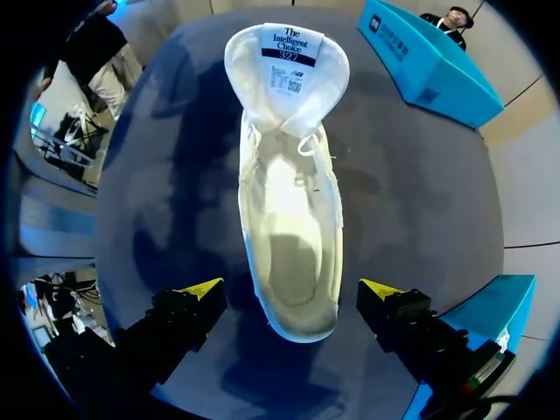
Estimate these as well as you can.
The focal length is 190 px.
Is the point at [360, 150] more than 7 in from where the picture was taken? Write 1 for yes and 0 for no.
1

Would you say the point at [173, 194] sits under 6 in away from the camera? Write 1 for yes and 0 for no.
0

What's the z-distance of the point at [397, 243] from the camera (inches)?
Roughly 8.8 in.

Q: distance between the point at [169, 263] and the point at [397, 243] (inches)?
Estimated: 12.6 in.

